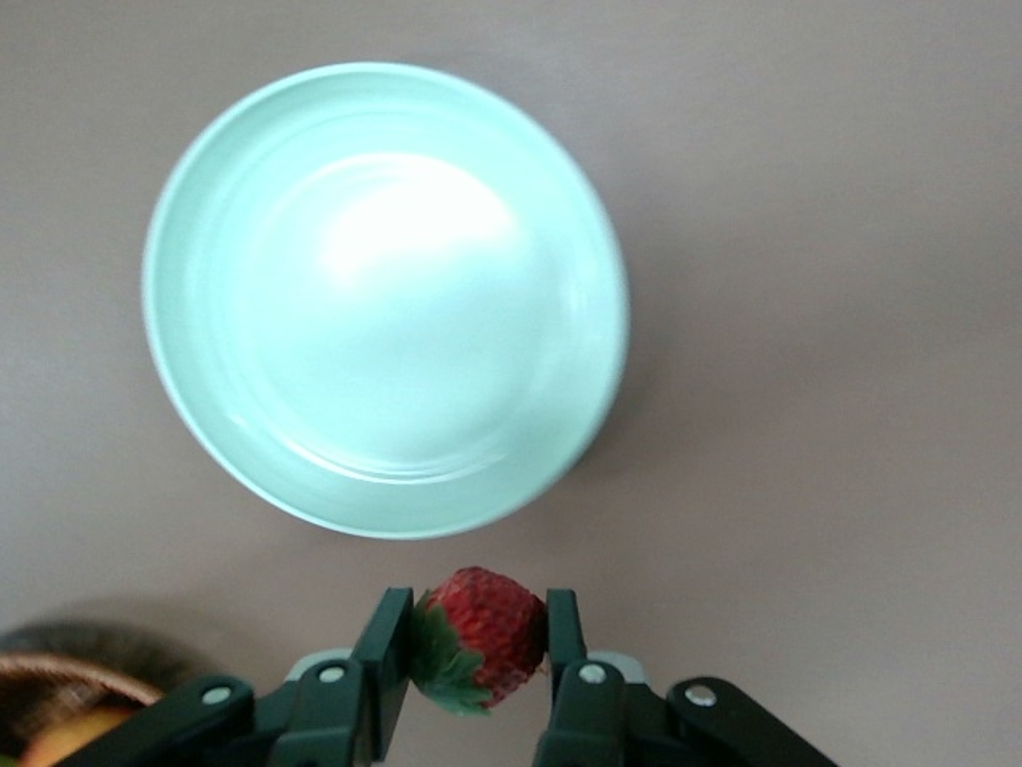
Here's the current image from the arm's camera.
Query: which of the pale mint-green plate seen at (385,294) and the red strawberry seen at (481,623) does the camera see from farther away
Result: pale mint-green plate
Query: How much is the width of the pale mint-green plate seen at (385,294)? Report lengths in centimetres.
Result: 20.0
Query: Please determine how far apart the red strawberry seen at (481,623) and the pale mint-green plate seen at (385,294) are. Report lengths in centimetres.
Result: 17.5
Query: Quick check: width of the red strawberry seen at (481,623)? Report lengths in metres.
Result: 0.030
